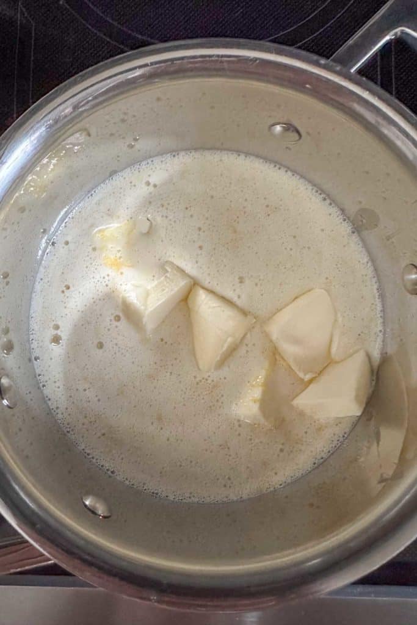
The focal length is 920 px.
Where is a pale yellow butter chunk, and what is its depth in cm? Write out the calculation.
Pixel: (304, 332)
Opposite edges: (300, 376), (309, 290)
Apparent size = sqrt((309 - 300)^2 + (376 - 290)^2) = 86 px
Physical size: about 4.2 cm
Depth = focal length * physical size / apparent size = 920 * 4.2 / 86 = 44.9 cm
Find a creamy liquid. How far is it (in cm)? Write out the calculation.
Pixel: (160, 372)
Opposite edges: (127, 483), (267, 162)
Apparent size = sqrt((267 - 127)^2 + (483 - 162)^2) = 350 px
Physical size: about 17.6 cm
Depth = focal length * physical size / apparent size = 920 * 17.6 / 350 = 46.3 cm
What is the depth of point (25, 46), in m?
0.465
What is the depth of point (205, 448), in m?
0.454
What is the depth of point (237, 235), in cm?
46.5
